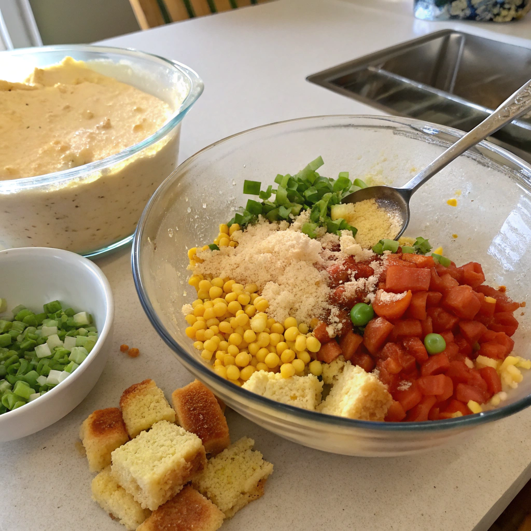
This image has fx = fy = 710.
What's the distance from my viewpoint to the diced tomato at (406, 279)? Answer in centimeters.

42.1

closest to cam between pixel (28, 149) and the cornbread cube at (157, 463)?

cornbread cube at (157, 463)

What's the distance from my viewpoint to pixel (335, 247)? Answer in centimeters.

47.3

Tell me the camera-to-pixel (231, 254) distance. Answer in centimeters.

47.5

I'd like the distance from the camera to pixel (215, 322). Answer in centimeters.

44.2

